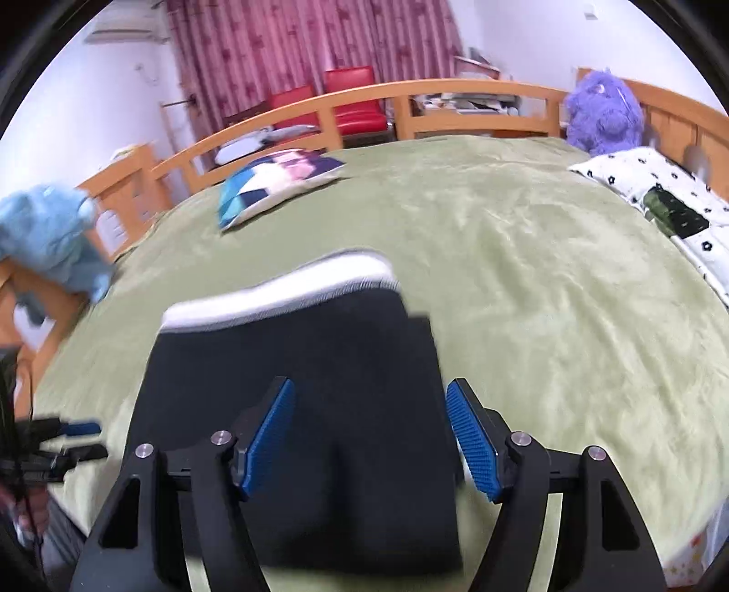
closer: the blue-and-white patchwork cushion at pixel (274,179) or point (448,201)	Point (448,201).
measured depth of the plush olive-green blanket at pixel (524,283)	30 centimeters.
point (322,84) z-depth	161 centimeters.
nearer to lens (point (412,230) / the curved pale-wood rail at pixel (365,97))	Point (412,230).
Euclidean distance point (148,247) to the blue-and-white patchwork cushion at pixel (274,179)	59 centimeters.
